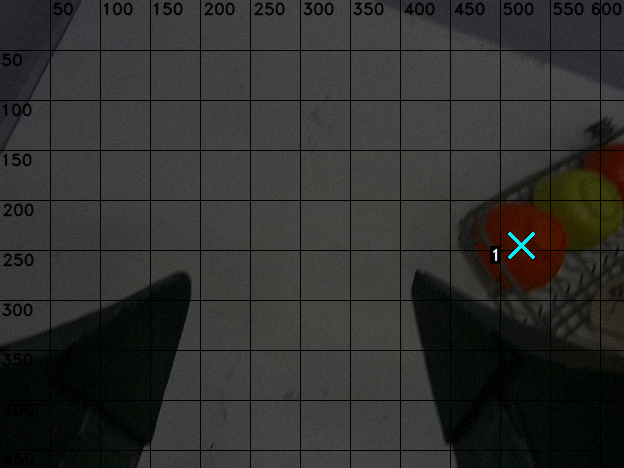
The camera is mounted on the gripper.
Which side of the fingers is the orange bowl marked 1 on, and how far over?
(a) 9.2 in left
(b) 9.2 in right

(b) 9.2 in right

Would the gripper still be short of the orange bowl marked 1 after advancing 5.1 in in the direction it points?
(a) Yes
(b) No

(a) Yes

